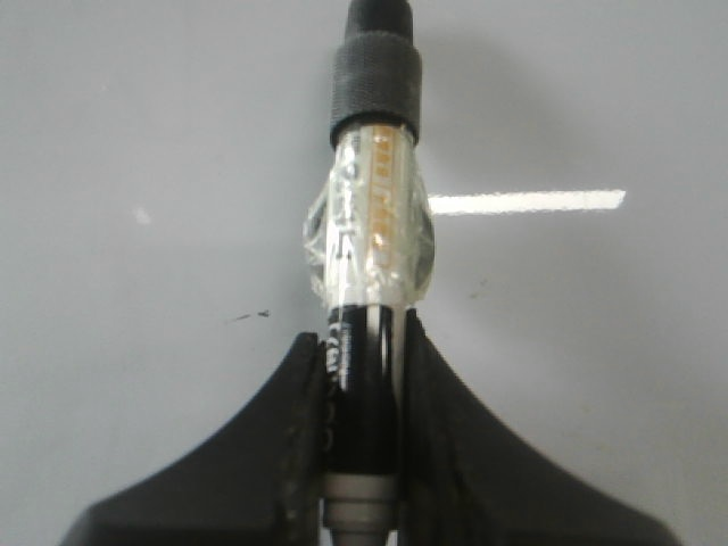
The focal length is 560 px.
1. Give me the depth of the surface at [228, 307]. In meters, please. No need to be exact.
It's 0.16 meters away.
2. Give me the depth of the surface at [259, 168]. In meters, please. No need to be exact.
It's 0.15 meters away.
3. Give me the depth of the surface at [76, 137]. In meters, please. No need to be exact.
It's 0.16 meters away.
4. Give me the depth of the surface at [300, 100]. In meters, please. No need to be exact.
It's 0.15 meters away.
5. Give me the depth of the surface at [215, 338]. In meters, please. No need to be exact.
It's 0.16 meters away.
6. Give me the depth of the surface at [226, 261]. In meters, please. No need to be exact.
It's 0.15 meters away.
